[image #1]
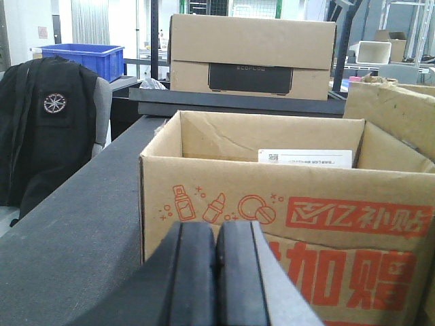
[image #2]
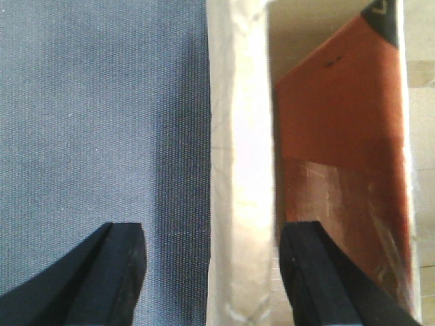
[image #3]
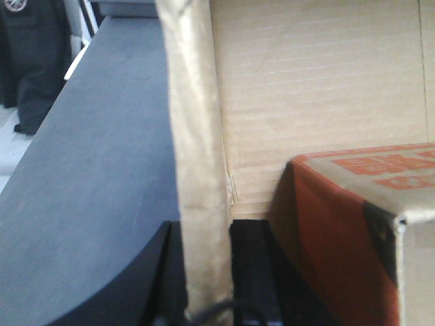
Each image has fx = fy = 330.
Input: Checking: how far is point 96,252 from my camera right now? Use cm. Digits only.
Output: 49.5
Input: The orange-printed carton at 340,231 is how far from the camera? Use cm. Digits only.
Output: 15.1
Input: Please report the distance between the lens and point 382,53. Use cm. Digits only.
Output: 24.6
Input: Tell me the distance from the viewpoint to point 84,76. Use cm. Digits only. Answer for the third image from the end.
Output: 120.9
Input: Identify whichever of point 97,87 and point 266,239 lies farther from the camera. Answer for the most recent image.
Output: point 97,87
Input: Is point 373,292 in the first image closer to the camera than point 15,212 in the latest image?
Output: yep
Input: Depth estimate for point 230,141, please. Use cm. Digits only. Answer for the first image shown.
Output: 38.3
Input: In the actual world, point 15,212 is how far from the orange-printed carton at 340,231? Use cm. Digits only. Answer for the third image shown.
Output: 55.7
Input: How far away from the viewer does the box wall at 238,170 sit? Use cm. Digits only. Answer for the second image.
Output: 7.9
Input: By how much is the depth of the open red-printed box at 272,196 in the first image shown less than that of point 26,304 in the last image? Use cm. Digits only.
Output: 22.4
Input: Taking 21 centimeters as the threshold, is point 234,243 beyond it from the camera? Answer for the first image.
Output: nope
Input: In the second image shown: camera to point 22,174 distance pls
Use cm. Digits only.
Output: 25.2
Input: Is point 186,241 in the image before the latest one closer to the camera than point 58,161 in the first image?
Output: yep
